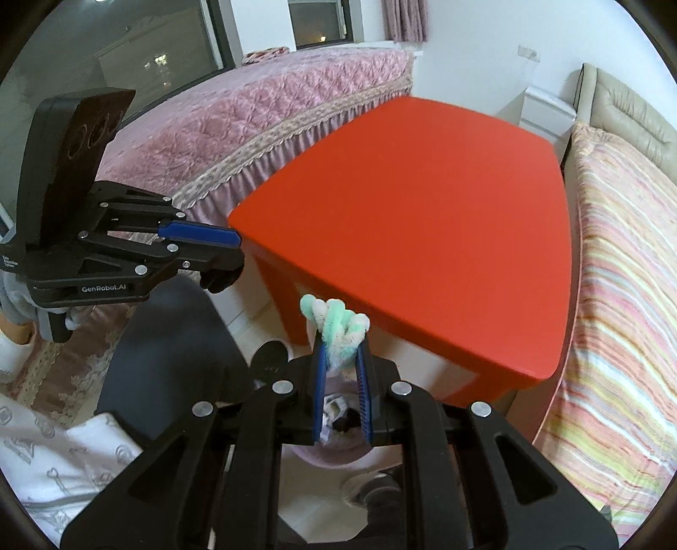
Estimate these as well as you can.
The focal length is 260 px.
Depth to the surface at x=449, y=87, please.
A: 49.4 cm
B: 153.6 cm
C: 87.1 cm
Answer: B
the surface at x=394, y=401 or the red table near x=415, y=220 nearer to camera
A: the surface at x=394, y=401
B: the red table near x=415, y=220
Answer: A
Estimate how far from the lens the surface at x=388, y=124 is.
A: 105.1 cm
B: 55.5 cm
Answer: B
